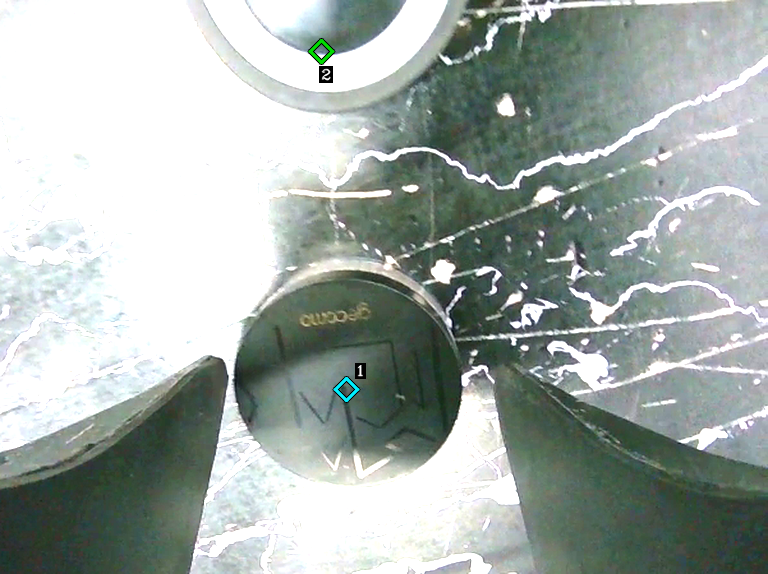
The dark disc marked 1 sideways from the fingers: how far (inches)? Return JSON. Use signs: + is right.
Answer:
{"right_in": -0.1}
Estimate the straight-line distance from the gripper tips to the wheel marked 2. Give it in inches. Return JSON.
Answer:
{"value_in": 3.5}
